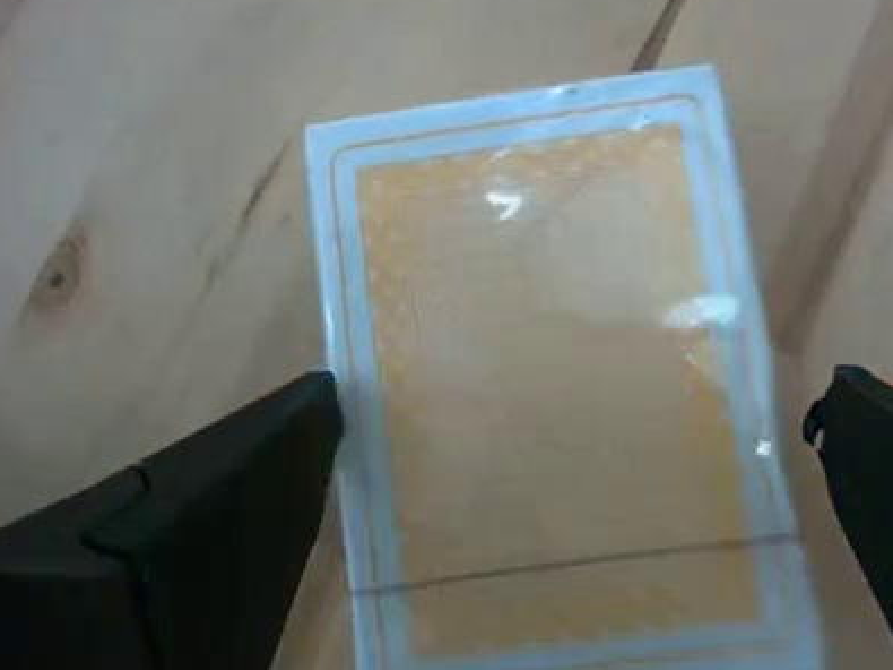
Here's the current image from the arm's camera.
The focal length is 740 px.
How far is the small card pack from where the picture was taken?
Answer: Around 11 cm.
